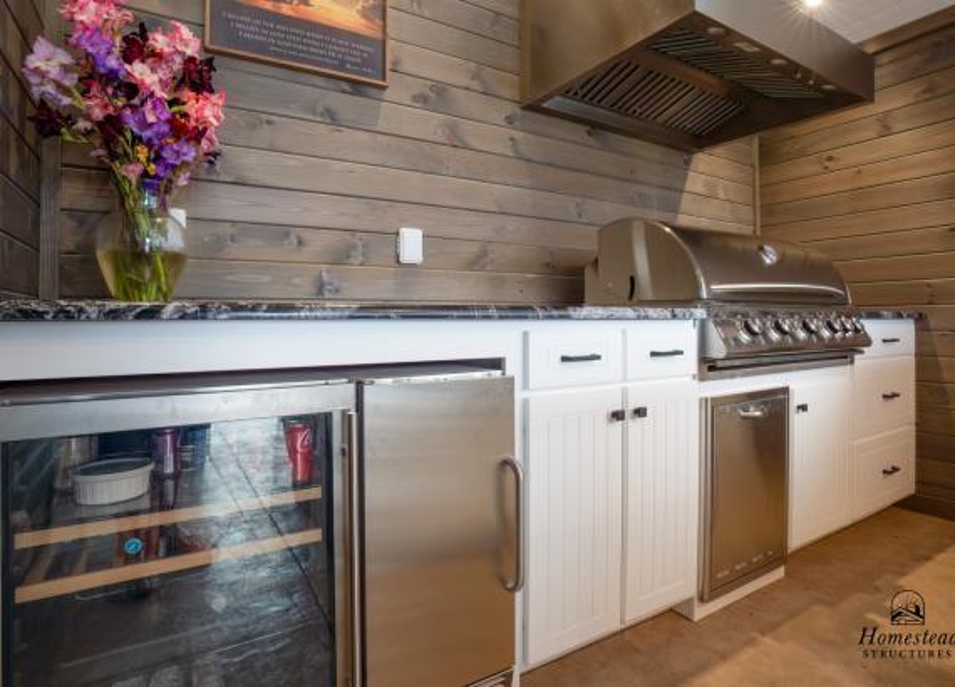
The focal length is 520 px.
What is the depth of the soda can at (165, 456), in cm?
84.8
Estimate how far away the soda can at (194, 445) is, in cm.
88.1
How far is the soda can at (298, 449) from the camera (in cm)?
95.6
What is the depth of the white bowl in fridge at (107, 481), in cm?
80.7
